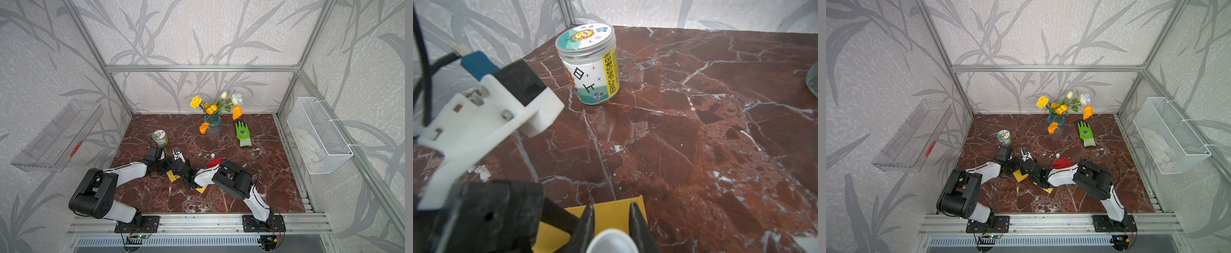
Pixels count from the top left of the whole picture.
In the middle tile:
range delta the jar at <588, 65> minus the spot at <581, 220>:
11.1 centimetres.
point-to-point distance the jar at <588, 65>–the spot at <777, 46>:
34.3 centimetres.
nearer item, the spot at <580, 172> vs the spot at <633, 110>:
The spot at <580, 172>.
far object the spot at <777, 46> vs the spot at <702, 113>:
The spot at <777, 46>.
